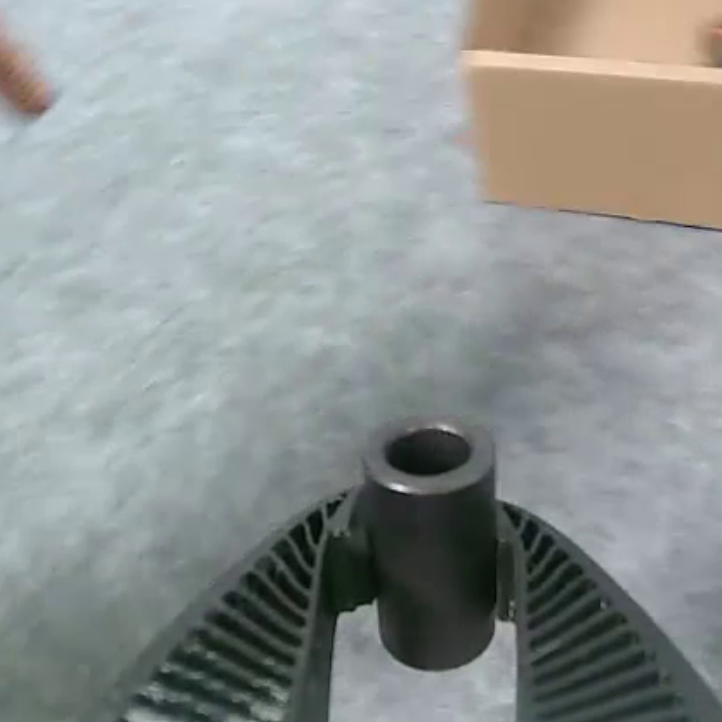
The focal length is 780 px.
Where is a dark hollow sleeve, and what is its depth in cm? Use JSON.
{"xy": [431, 545], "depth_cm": 11.8}
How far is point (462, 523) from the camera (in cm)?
11.8
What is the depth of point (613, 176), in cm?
29.4
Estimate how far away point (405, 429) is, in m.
0.13
